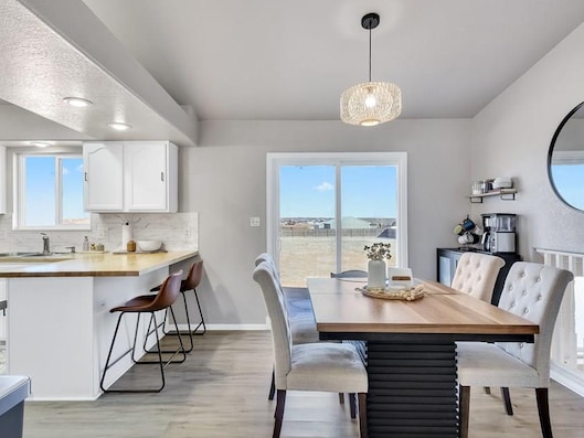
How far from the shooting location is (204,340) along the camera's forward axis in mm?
3609

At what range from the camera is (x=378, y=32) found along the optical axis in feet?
9.03

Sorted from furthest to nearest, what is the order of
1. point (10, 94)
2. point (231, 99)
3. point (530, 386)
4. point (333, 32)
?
1. point (231, 99)
2. point (333, 32)
3. point (10, 94)
4. point (530, 386)

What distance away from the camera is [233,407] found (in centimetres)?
226

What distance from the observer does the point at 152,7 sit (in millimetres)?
2449

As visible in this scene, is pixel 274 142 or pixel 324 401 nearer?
pixel 324 401

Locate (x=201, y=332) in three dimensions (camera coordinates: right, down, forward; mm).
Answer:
(-1026, 1288, 3854)

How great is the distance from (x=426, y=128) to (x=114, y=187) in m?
3.54

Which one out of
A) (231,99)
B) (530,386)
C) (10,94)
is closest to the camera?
(530,386)

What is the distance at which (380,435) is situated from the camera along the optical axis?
1.83m

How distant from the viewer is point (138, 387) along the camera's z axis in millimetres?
2534

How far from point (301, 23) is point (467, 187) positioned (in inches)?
104

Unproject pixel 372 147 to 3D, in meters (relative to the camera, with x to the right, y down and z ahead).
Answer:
(0.93, -0.83, 4.03)

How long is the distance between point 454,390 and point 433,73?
2709 millimetres

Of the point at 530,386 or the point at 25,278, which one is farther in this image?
the point at 25,278

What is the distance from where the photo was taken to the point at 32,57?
5.84ft

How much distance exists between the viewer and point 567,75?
2.69m

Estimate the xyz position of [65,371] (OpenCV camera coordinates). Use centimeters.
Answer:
(-159, 107, 236)

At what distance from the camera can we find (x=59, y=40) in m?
1.63

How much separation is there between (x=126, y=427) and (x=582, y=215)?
11.1 feet

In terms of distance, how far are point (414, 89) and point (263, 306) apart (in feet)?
9.25

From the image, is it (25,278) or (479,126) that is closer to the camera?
(25,278)

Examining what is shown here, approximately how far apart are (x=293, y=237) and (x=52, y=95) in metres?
2.62
